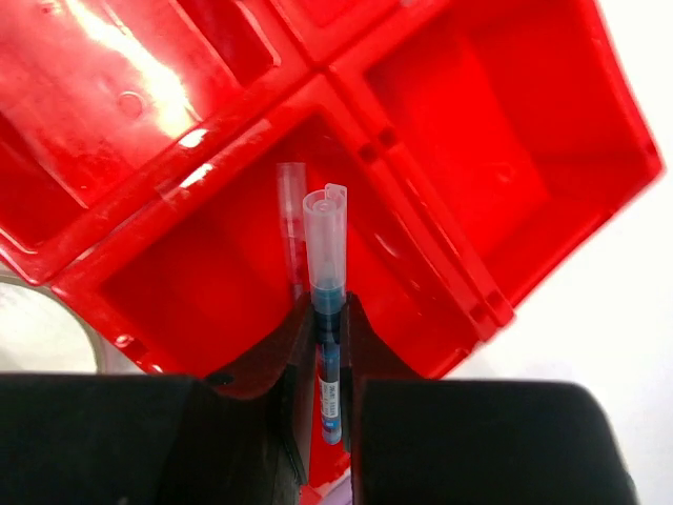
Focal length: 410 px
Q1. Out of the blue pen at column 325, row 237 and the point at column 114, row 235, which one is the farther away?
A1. The point at column 114, row 235

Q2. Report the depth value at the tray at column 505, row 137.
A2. Approx. 265 mm

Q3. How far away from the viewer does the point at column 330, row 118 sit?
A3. Approx. 151 mm

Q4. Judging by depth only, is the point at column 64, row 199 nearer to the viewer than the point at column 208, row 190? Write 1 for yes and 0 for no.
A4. 0

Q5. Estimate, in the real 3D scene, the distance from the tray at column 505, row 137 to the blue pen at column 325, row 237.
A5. Approx. 200 mm

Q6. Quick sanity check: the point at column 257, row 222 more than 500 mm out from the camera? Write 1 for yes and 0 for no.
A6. 0

